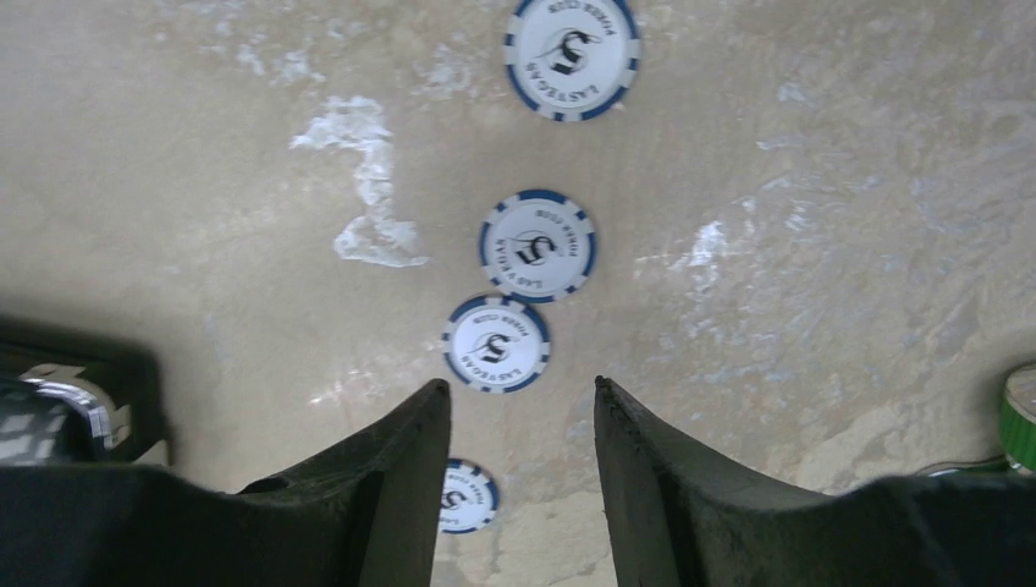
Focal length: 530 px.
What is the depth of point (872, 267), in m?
0.180
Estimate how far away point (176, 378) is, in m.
0.213
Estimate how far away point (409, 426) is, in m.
0.102
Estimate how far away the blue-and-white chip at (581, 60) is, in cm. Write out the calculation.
Physical span ≈ 4.0 cm
Opposite edges: (505, 60), (638, 60)
Span in pixels = 638 - 505 = 133 px
Distance from the camera = focal length × physical span / span in pixels = 530 × 4.0 / 133 = 15.9 cm
